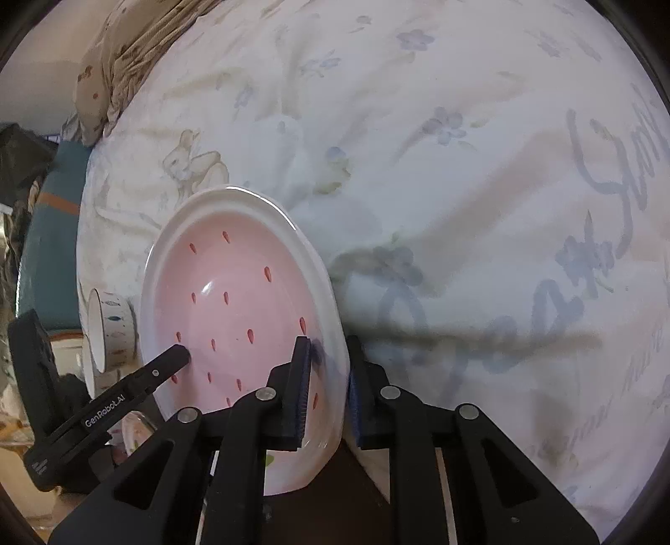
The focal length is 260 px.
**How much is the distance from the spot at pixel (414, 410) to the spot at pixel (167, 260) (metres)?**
About 0.188 m.

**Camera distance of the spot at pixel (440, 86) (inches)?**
I'd estimate 3.6 in.

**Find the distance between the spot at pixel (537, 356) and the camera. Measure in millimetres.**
Maybe 67 mm.

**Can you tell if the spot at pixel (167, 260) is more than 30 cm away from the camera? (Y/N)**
N

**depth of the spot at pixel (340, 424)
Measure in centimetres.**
Approximately 9.8 cm.

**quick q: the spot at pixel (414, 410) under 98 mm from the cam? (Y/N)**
Y

